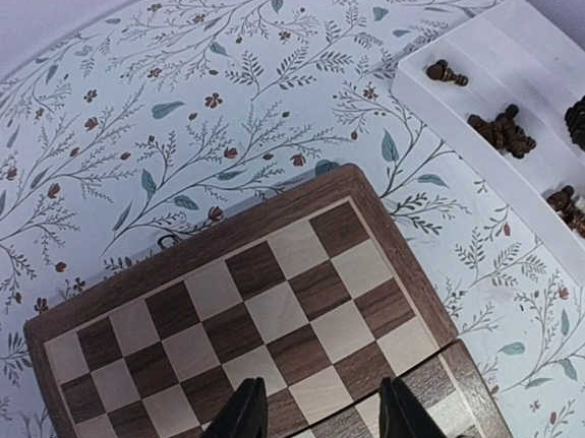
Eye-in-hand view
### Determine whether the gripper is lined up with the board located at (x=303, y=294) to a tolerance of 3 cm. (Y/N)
N.

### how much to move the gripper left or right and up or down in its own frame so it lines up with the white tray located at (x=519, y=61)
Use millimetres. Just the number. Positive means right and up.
221, 109

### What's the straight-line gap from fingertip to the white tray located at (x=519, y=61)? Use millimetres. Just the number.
394

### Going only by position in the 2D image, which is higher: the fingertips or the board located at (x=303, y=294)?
The board located at (x=303, y=294).

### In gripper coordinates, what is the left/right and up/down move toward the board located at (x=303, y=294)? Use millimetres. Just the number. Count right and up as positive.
-13, -47

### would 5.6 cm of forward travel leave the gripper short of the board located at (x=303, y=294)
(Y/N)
Y.

